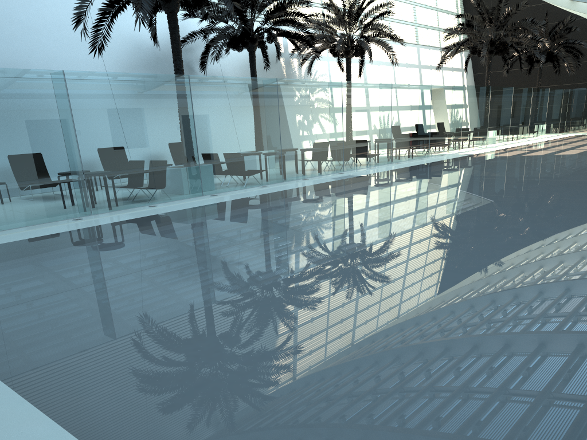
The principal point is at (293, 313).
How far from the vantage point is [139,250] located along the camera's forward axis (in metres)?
7.00

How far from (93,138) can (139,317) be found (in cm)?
688

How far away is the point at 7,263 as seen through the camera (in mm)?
6689

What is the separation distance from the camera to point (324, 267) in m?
5.62

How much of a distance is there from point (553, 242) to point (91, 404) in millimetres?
5564

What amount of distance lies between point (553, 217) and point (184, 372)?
6.45m

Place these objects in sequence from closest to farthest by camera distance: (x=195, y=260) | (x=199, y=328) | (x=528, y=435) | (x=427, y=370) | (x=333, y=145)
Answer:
(x=528, y=435) → (x=427, y=370) → (x=199, y=328) → (x=195, y=260) → (x=333, y=145)

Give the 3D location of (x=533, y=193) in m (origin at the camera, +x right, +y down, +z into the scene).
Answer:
(4.69, -2.33, 9.77)

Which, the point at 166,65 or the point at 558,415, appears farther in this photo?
the point at 166,65

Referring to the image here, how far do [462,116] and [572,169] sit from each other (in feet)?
30.3

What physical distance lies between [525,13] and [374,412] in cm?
3920

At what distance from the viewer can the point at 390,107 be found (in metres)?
17.1

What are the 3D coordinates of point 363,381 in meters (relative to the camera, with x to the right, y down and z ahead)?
(0.44, 0.42, 3.10)

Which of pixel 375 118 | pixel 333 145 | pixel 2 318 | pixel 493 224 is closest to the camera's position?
pixel 2 318

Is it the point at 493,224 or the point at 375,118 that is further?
the point at 375,118

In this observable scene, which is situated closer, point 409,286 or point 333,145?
point 409,286

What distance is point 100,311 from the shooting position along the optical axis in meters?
4.63

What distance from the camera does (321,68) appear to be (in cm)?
2409

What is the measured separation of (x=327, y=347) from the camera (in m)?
3.60

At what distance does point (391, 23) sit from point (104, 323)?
30235 millimetres

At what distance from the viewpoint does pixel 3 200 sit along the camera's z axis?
8.82 m

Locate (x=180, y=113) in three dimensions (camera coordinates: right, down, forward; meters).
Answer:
(-2.51, -4.44, 11.10)

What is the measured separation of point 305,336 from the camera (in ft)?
12.5
